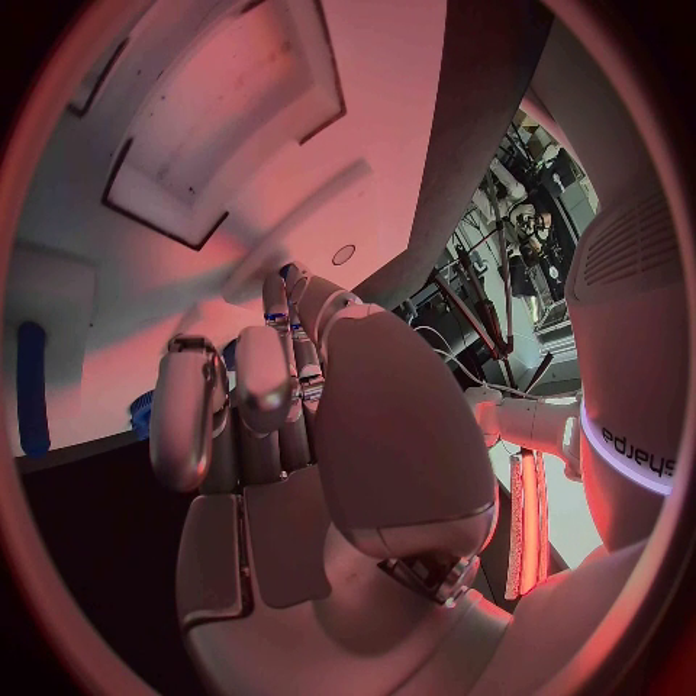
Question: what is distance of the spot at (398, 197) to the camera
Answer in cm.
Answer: 14.1 cm

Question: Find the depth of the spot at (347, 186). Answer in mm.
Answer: 102 mm

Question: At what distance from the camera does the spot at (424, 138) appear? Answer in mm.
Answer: 96 mm

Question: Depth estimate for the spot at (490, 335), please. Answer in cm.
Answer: 61.6 cm

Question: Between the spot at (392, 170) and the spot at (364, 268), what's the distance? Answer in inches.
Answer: 4.6 in

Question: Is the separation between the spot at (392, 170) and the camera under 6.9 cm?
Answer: no

